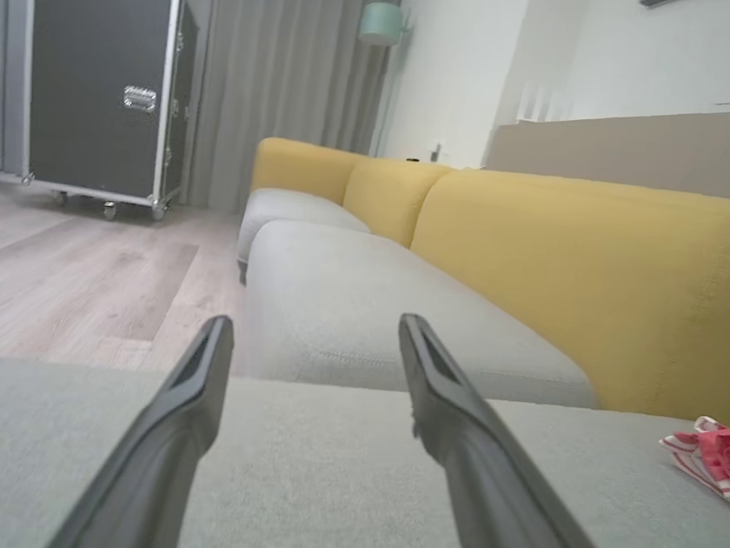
Estimate the distance that separates point 657,536 and point 36,3. Answer in feet.
9.4 feet

point 138,297 further from lens than point 657,536
yes

How far does point 382,58 lie from the point of view of this shot in feet?
11.8 feet

What's the depth of point 36,3 in this frame in feet?
6.3 feet

Is point 142,182 farther from the camera than point 340,96?
no

